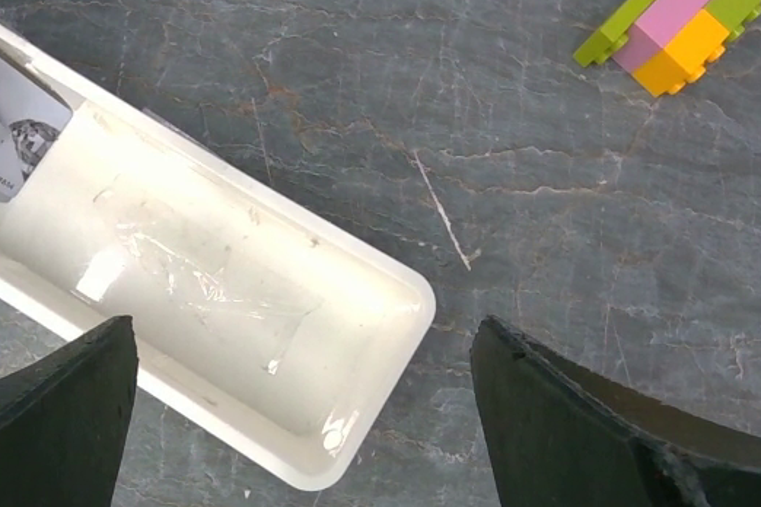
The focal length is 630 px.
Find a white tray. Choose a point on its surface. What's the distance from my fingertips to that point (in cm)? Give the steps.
Where the fingertips would meet: pixel (303, 328), depth ≈ 15.0 cm
White tray: pixel (280, 313), depth ≈ 31.4 cm
Forward = object depth - fingertip depth = 31.4 - 15.0 = 16.4 cm
Right of the fingertips ≈ -1.3 cm
Down from the fingertips ≈ 1.1 cm
Straight-line distance = sqrt(forward^2 + right^2 + down^2) = sqrt(16.4^2 + (-1.3)^2 + 1.1^2) = 16.5 cm
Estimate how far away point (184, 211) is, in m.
0.319
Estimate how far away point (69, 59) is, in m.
0.333
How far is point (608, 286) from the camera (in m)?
0.326
